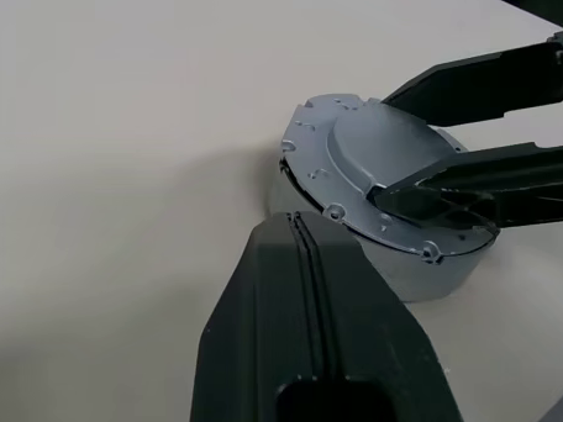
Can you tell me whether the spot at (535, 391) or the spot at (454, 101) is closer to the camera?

the spot at (535, 391)

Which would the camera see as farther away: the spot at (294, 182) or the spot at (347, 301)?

the spot at (294, 182)

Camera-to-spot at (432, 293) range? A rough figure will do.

18 cm

